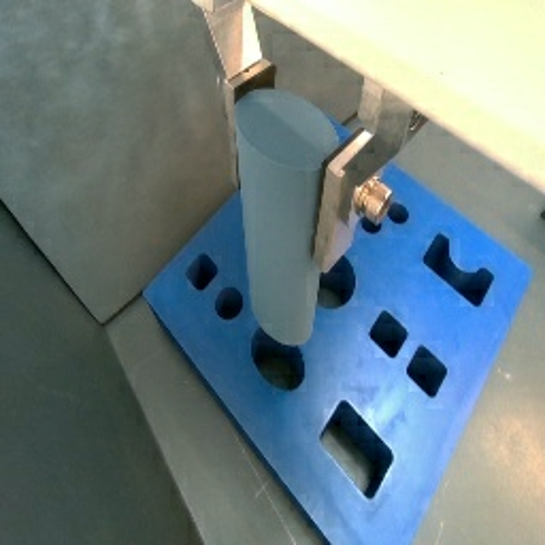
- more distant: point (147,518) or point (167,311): point (167,311)
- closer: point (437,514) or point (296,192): point (296,192)
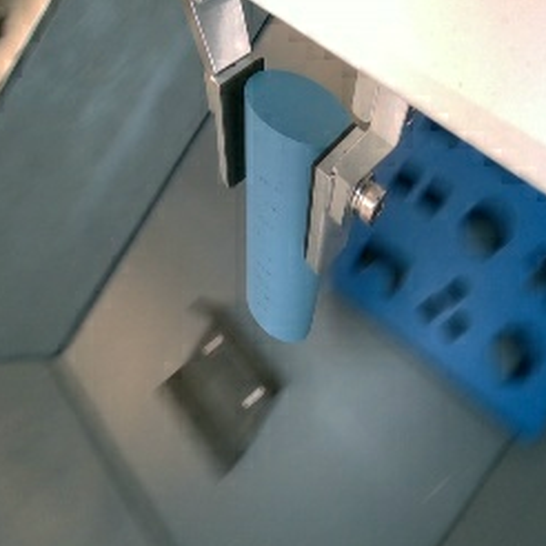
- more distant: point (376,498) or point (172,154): point (172,154)
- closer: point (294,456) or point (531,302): point (531,302)
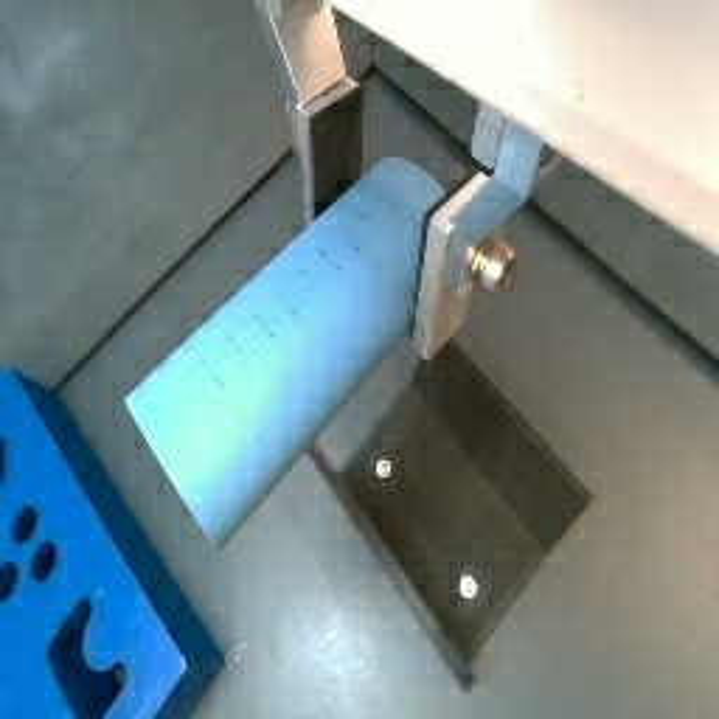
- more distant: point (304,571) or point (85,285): point (85,285)
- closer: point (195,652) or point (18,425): point (195,652)
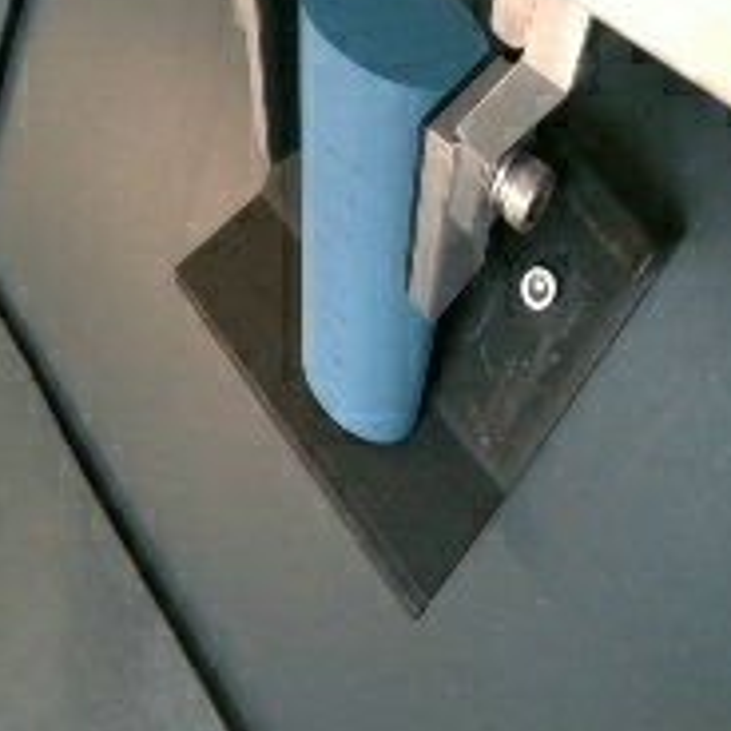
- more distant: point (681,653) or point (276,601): point (276,601)
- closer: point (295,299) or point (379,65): point (379,65)
